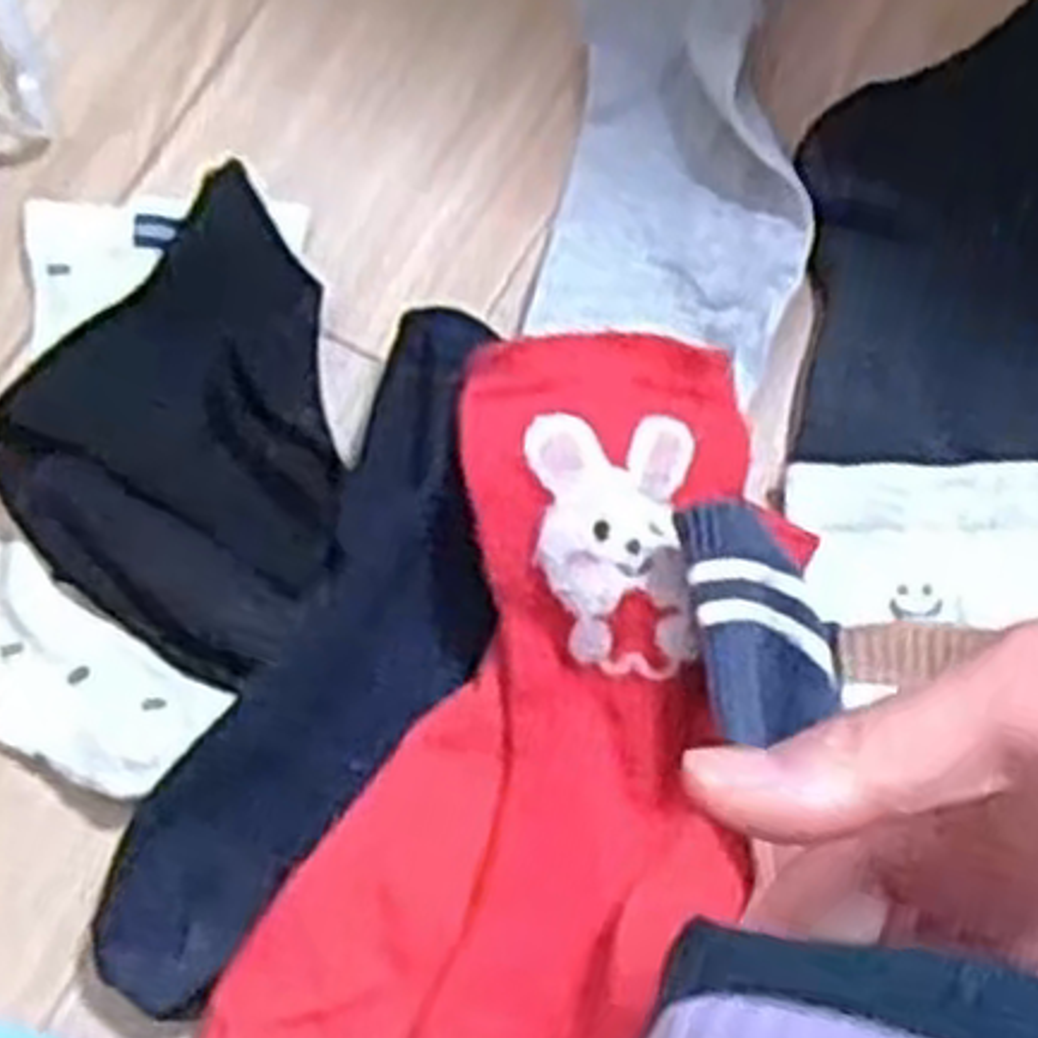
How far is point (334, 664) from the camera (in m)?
0.471
